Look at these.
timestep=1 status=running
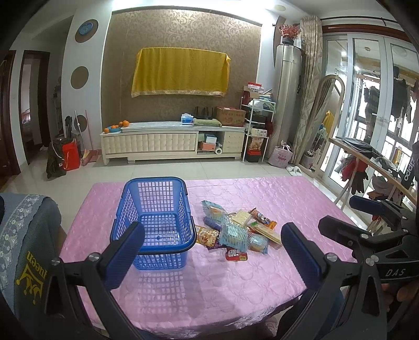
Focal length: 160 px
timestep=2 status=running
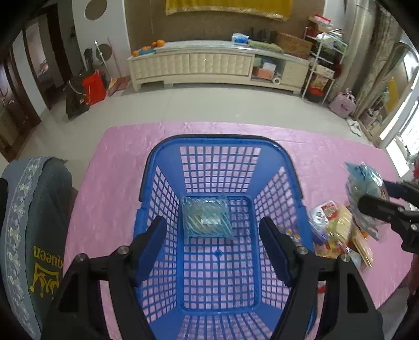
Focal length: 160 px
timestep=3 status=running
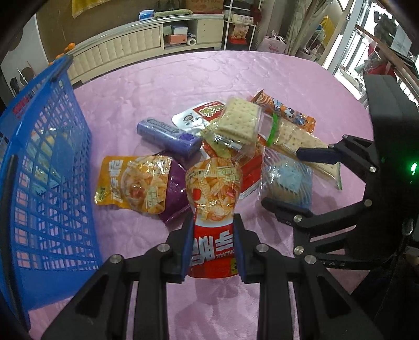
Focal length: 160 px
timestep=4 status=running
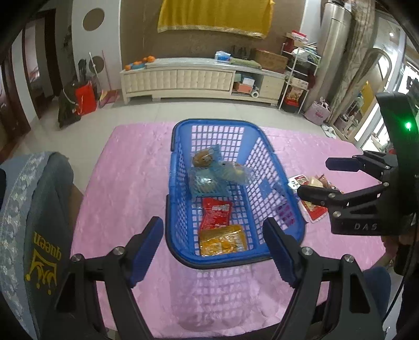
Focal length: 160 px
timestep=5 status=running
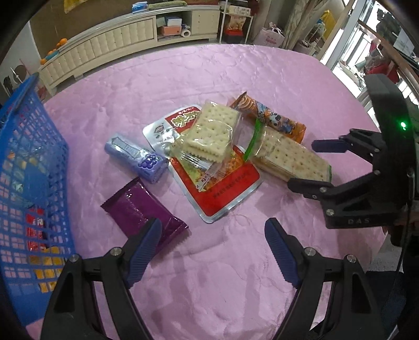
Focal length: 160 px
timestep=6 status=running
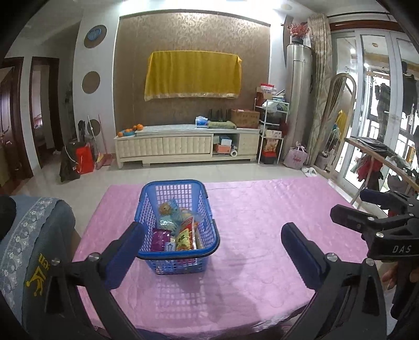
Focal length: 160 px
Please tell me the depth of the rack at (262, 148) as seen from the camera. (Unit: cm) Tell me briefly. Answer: About 194 centimetres.
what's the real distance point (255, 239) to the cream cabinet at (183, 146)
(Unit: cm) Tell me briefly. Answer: Roughly 149 centimetres.
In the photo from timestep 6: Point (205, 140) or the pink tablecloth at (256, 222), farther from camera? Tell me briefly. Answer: point (205, 140)
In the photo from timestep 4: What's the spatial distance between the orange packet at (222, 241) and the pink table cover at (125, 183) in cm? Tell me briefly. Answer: About 25 centimetres.
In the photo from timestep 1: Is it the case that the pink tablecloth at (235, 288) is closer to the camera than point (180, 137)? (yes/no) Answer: Yes
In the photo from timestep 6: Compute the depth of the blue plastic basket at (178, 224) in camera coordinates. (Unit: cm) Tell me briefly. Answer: That's 44 centimetres.
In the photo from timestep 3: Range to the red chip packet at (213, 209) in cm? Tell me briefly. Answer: 10 centimetres from the camera.
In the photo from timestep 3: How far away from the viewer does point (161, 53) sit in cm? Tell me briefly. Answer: 109 centimetres, roughly.
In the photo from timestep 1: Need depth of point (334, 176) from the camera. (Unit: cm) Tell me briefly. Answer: Roughly 168 centimetres.
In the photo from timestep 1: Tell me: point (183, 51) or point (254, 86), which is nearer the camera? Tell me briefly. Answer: Point (183, 51) is closest.
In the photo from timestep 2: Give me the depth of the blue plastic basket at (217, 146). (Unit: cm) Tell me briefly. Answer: Roughly 21 centimetres.
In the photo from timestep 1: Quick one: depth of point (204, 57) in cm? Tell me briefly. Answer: Somewhere near 155 centimetres.
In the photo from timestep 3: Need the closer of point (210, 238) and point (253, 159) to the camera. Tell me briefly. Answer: Point (210, 238) is nearer.
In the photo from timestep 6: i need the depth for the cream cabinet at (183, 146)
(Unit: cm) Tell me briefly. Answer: Looks like 176 centimetres.
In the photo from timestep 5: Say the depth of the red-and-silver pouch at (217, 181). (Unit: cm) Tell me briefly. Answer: It's roughly 16 centimetres from the lens.
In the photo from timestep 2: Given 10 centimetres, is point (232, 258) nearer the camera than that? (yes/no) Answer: No
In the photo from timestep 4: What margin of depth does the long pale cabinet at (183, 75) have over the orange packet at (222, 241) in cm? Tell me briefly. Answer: Just about 103 centimetres.
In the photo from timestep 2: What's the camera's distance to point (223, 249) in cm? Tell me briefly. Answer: Looks like 25 centimetres.
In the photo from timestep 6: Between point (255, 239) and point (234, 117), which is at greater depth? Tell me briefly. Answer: I think point (234, 117).
